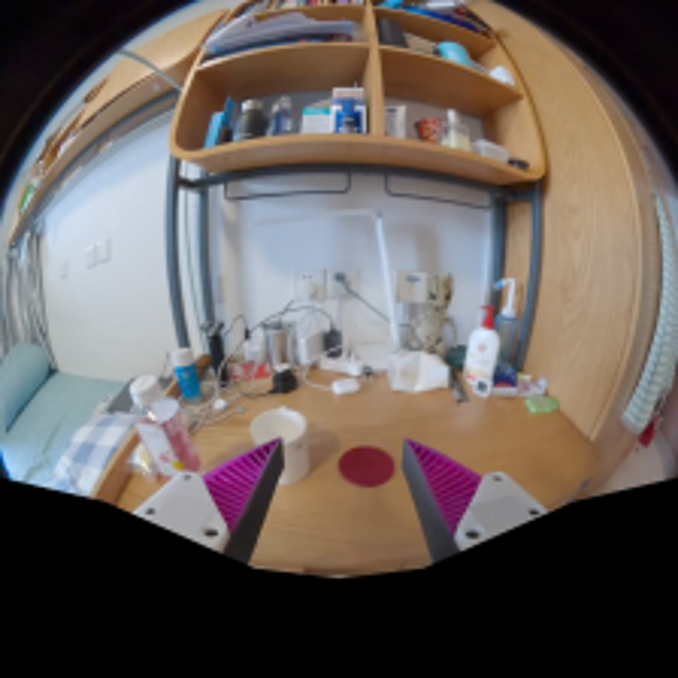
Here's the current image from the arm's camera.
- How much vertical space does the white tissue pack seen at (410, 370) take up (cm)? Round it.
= 7
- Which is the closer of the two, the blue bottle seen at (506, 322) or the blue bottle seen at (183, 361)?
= blue bottle seen at (183, 361)
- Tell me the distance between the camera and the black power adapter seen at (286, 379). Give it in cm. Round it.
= 56
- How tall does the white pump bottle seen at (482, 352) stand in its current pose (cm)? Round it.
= 18
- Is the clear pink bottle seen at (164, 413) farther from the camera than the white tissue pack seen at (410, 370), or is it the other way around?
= white tissue pack
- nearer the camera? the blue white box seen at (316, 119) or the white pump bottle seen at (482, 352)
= blue white box
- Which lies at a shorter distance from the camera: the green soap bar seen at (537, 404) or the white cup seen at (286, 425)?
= white cup
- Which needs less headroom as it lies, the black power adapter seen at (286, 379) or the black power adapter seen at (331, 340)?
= black power adapter seen at (286, 379)
